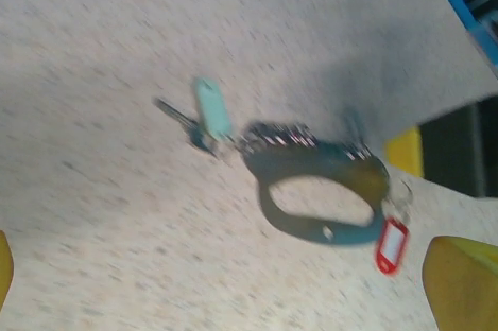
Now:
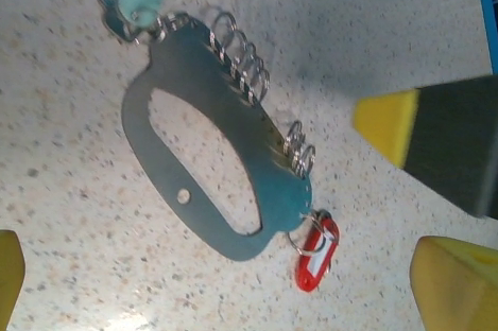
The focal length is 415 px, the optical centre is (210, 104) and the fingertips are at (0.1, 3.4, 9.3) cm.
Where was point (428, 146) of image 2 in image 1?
[436, 160]
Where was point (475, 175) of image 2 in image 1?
[469, 170]
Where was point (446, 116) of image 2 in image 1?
[441, 136]
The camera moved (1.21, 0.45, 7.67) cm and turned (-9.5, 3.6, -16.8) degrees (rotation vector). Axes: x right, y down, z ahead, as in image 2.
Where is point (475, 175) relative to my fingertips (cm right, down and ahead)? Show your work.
Same point in image 1: (469, 170)
Lens distortion: small
Without the rotation = (469, 170) rotated by (9.5, -3.6, 16.8) degrees = (410, 164)
Parallax in x = 410 - 475 = -65 px
Pixels from centre = 410 - 210 = 200 px
Depth = (focal length * move right - pixels from centre * move ahead) / parallax = (415 * 1.21 - 200 * 7.67) / (-65) = (502.15 - 1534) / (-65) = -1031.85 / (-65) = 15.9 cm
Right of the camera = (x - centre x) * depth / focal length = (475 - 210) * 15.9 / 415 = 10.2 cm
Down from the camera = (y - centre y) * depth / focal length = (175 - 104) * 15.9 / 415 = 2.7 cm
From the fingertips = (right, down, depth) - fingertips = (10.2, 2.7, 15.9) - (0.1, 3.4, 9.3) = (10.1, -0.7, 6.6) cm
Between the fingers? no
